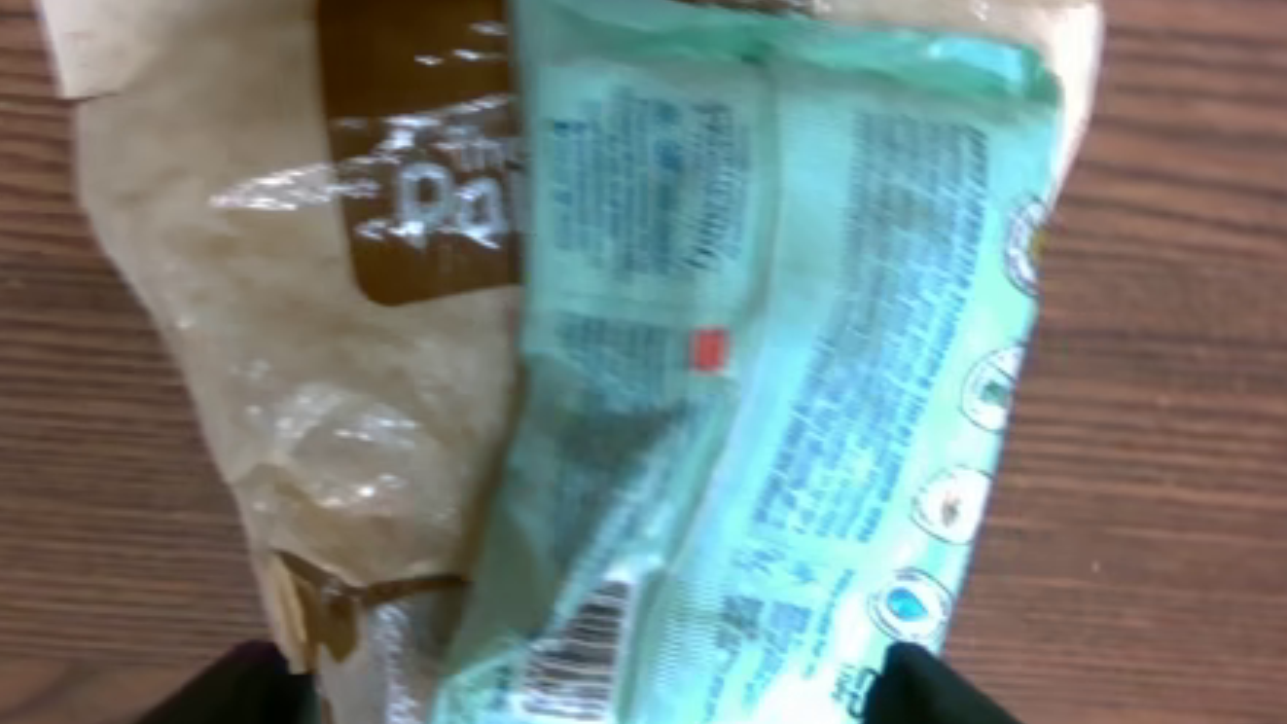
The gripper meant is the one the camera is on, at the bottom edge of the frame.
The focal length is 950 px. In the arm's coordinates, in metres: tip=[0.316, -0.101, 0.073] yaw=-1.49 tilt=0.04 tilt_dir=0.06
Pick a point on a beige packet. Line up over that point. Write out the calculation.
Beige packet: at (272, 13)
Where the gripper would land: (552, 468)
Error right in the picture: about -0.041 m
Error up in the picture: about 0.061 m
Picture right, in the arm's axes = (cos(yaw), sin(yaw)) = (cos(-1.49), sin(-1.49)) = (0.081, -0.997)
Picture up, in the arm's axes = (-sin(yaw), cos(yaw)) = (0.997, 0.081)
Move = error right * picture right + error up * picture up = -0.041 * (0.081, -0.997) + 0.061 * (0.997, 0.081) = (0.057, 0.046) m
Goal = tip + move = (0.316, -0.101) + (0.057, 0.046) = (0.373, -0.055) m
Distance to move = sqrt(0.057^2 + 0.046^2) = 0.073 m
Lined up already (within 0.02 m)? 0.073 >= 0.02, so no
